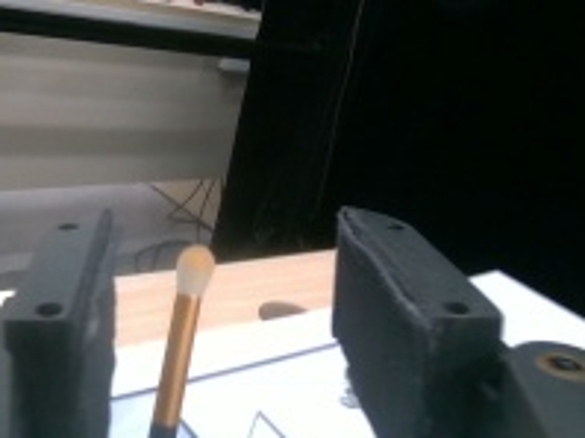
Q: closer one? the surface at x=39, y=136 / the gold-handled makeup brush @ x=171, y=398
A: the gold-handled makeup brush @ x=171, y=398
Q: Give me the depth of the surface at x=24, y=27. (in m)
A: around 0.94 m
Q: how about the surface at x=177, y=171, is it farther than 4 m from the camera
A: no
Q: depth of the surface at x=389, y=42
(in m)
A: around 1.49 m
Q: At what distance from the camera does the surface at x=116, y=160 appear, in m?
A: around 1.70 m
Q: The surface at x=345, y=27 is less than 2.4 m from camera, true?
A: yes
Q: How far does the surface at x=148, y=89 lie from the point of view of this shot, in m?
A: around 1.67 m
Q: How far is the gold-handled makeup brush @ x=171, y=398 to the surface at x=39, y=136, in m?
A: around 1.47 m
